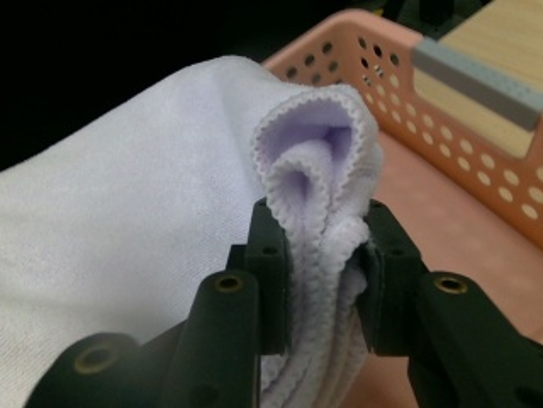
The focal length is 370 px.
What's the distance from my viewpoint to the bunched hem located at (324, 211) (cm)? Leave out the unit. 8.7
